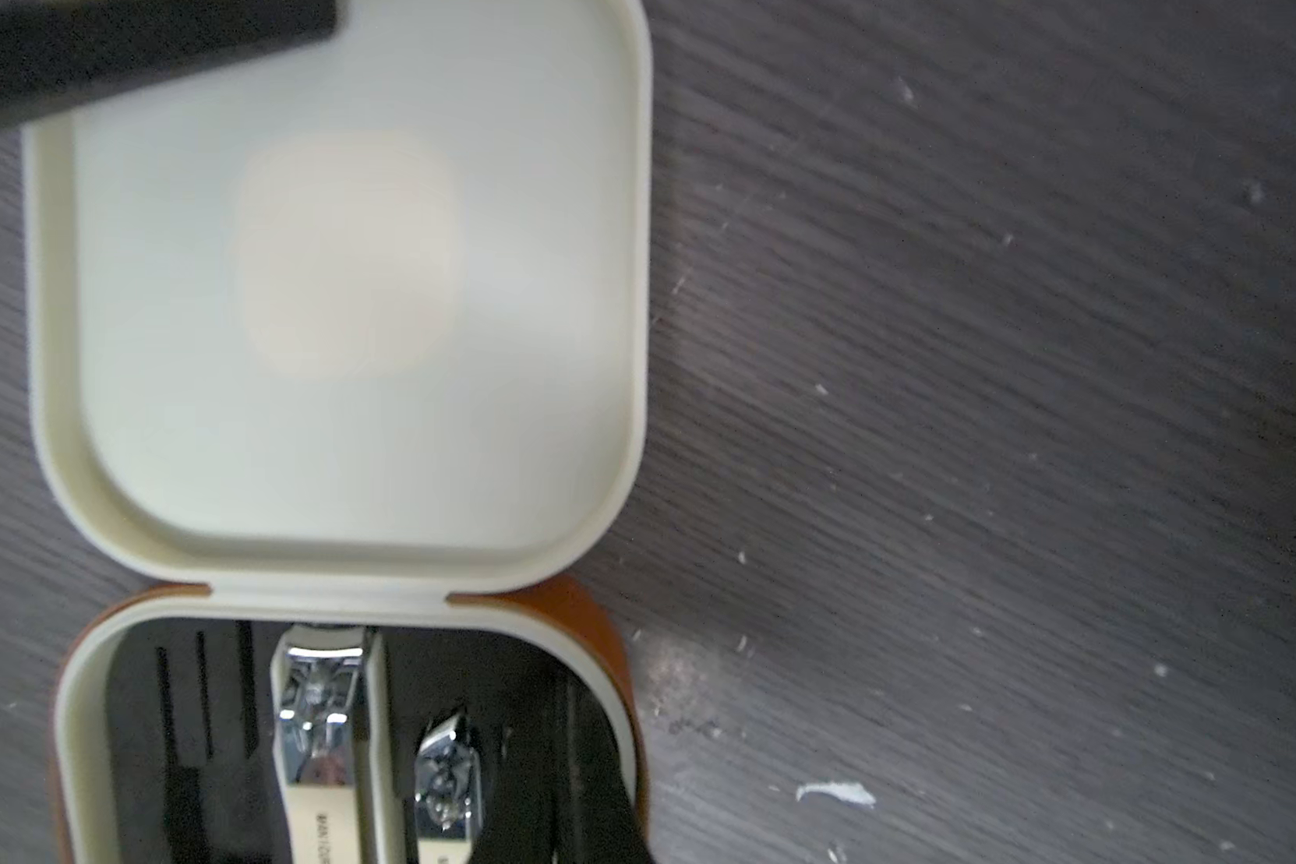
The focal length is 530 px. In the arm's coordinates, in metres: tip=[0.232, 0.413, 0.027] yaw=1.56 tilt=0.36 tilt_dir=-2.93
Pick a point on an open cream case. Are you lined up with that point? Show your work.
Open cream case: pixel (349, 454)
Spot straight below the gripper: (584, 658)
Error right in the picture ≈ -0.039 m
Error up in the picture ≈ 0.042 m
Picture right, in the arm's axes = (cos(yaw), sin(yaw)) = (cos(1.56), sin(1.56)) = (0.011, 1.000)
Picture up, in the arm's axes = (-sin(yaw), cos(yaw)) = (-1.000, 0.011)
Move = error right * picture right + error up * picture up = -0.039 * (0.011, 1.000) + 0.042 * (-1.000, 0.011) = (-0.042, -0.039) m
Goal = tip + move = (0.232, 0.413) + (-0.042, -0.039) = (0.190, 0.374) m
Length of the move = sqrt((-0.042)^2 + (-0.039)^2) = 0.057 m
Lined up (within 0.02 m)? 0.057 >= 0.02, so no
